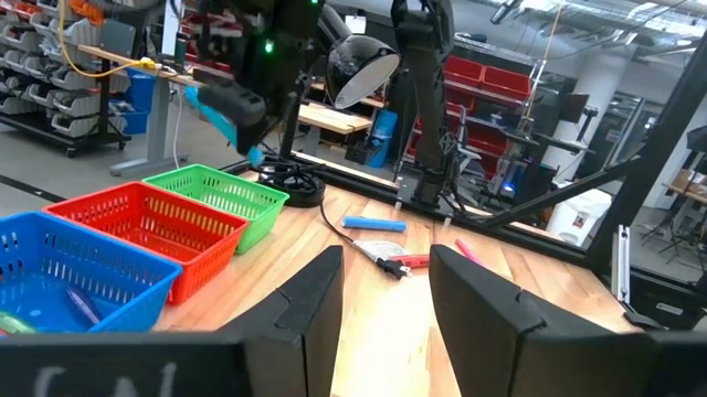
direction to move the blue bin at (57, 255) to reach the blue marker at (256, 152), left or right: right
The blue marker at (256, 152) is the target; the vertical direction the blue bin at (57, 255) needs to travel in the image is up.
